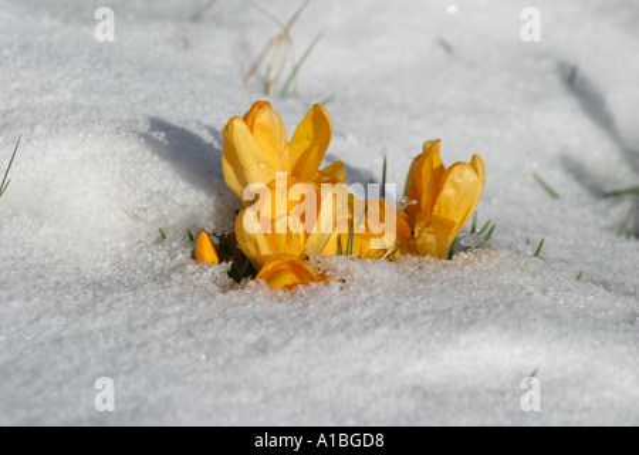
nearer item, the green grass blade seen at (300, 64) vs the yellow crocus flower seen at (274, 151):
the yellow crocus flower
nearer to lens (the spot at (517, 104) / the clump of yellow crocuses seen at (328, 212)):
the clump of yellow crocuses seen at (328, 212)
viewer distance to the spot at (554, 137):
22.1 inches
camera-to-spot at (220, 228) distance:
16.4 inches
